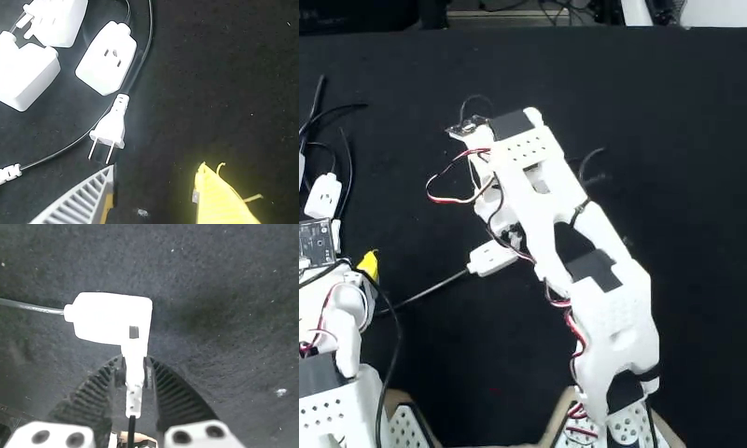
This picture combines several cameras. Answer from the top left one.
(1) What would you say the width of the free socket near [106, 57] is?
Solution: 0.032 m
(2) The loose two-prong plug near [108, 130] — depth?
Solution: 0.176 m
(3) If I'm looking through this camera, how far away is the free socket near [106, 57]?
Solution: 0.184 m
